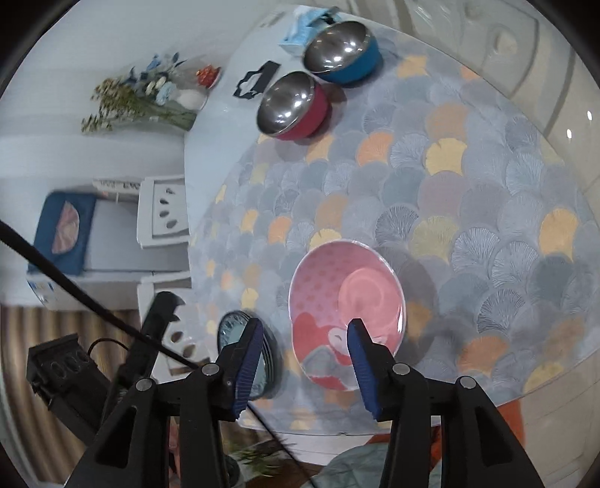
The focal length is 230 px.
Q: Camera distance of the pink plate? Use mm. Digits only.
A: 271
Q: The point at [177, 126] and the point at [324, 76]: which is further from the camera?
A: point at [177, 126]
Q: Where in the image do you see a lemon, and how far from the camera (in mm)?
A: No lemon visible.
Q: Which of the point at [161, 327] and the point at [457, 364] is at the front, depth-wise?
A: point at [161, 327]
